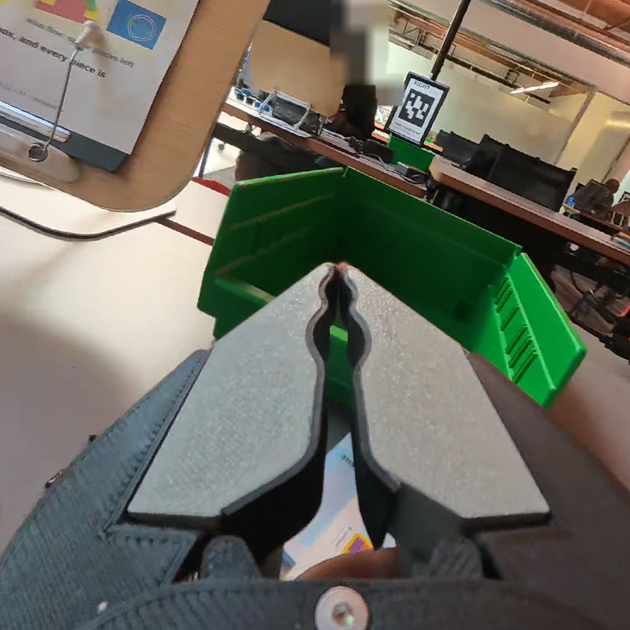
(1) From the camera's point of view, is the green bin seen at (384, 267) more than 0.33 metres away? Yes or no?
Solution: yes
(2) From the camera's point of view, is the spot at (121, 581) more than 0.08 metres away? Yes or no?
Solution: no
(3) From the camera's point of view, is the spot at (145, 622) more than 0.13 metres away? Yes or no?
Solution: no
